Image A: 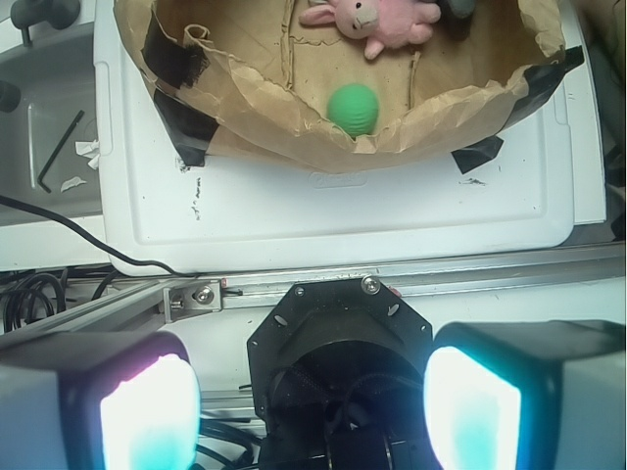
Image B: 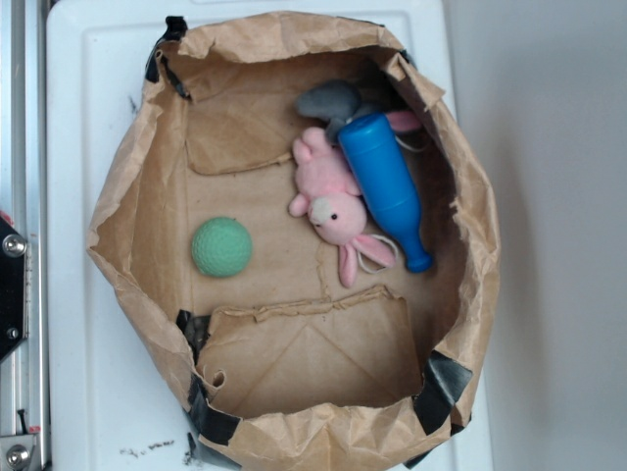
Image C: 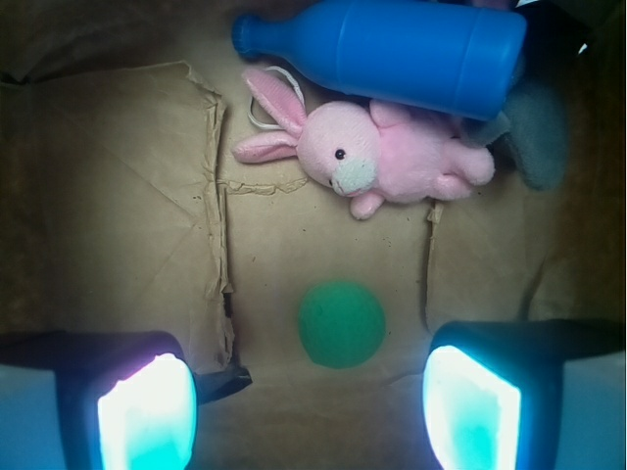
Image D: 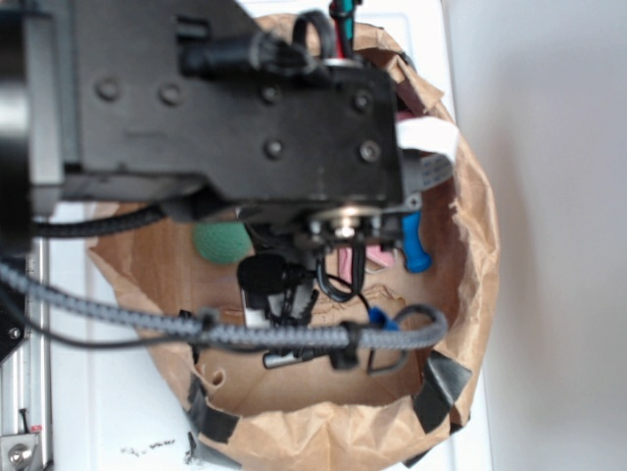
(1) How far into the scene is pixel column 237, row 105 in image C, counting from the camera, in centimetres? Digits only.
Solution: 14.6
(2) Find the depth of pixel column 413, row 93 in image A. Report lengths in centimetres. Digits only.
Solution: 27.5
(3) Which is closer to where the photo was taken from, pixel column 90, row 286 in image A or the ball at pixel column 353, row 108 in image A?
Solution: ball at pixel column 353, row 108 in image A
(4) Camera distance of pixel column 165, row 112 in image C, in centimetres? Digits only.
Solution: 14.9
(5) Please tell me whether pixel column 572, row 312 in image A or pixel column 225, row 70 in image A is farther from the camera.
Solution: pixel column 572, row 312 in image A
